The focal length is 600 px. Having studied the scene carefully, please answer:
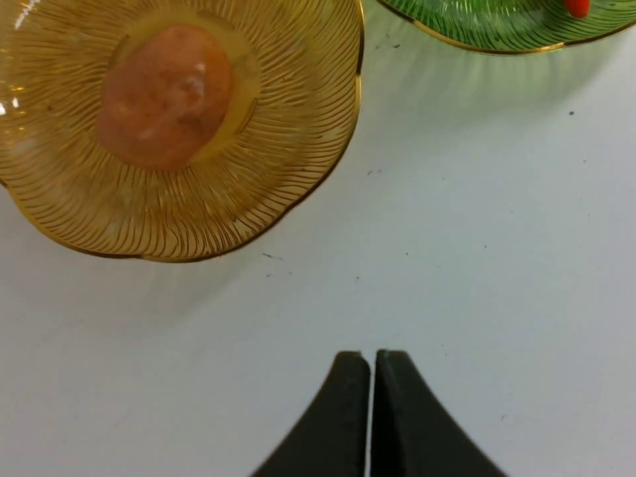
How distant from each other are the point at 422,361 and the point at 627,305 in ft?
0.432

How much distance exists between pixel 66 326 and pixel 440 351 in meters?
0.239

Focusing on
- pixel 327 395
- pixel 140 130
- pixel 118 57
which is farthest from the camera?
pixel 118 57

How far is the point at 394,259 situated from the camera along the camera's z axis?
0.379m

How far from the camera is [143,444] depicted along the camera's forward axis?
0.382m

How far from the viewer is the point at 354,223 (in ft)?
1.263

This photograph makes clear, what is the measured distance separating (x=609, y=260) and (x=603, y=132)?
0.274 feet

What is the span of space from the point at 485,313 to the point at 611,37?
0.201 metres

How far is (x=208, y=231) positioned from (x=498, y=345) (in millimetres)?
193

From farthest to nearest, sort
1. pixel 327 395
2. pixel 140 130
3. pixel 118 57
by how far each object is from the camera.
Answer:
pixel 118 57 → pixel 140 130 → pixel 327 395

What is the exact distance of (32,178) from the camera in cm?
37.7

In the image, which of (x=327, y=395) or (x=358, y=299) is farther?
(x=358, y=299)

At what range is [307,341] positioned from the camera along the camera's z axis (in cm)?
37.8

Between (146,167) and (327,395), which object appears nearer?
(327,395)

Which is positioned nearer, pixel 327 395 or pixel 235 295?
pixel 327 395

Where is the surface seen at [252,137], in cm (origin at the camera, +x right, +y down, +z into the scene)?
(-4.3, -6.6, 39.6)

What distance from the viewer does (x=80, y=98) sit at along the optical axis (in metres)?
0.405

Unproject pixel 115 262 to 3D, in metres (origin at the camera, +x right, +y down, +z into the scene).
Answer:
(-0.131, 0.016, 0.399)

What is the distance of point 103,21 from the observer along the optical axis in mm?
407

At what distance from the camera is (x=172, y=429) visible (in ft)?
1.250

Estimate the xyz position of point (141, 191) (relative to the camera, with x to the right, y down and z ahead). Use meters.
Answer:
(-0.113, -0.030, 0.394)

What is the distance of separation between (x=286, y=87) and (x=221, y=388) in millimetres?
198

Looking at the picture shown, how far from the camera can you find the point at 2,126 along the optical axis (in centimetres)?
38.1
